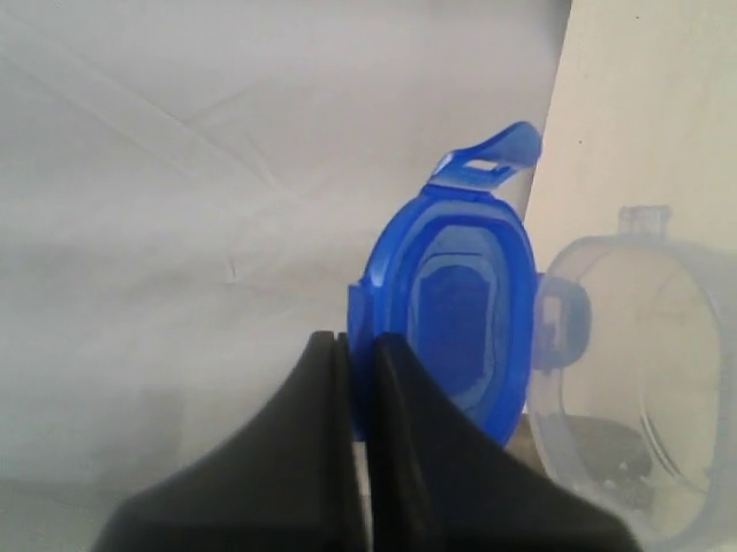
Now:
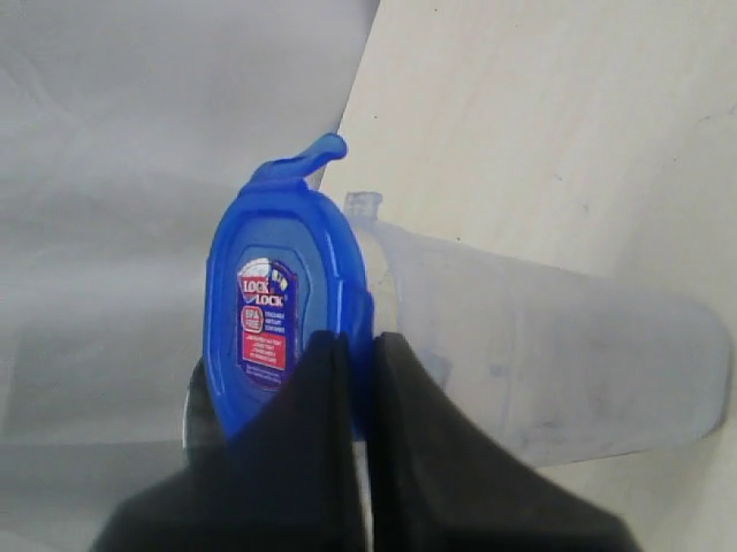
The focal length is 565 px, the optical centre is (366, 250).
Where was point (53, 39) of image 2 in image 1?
[274, 127]
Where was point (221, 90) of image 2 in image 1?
[418, 144]
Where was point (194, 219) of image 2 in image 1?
hidden
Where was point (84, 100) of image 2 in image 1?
[302, 176]
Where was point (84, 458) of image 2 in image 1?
hidden
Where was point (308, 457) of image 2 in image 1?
on the gripper
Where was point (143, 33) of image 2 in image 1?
[346, 107]
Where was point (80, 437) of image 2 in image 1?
hidden
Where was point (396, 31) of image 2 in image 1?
[592, 49]
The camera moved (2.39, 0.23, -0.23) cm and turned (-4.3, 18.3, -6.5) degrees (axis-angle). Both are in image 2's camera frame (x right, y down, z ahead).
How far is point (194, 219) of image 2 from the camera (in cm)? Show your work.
In image 1: hidden, so can't triangulate
Depth ≈ 51.1 cm
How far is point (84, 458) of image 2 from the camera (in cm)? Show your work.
In image 1: hidden, so can't triangulate
Depth ≈ 54.0 cm
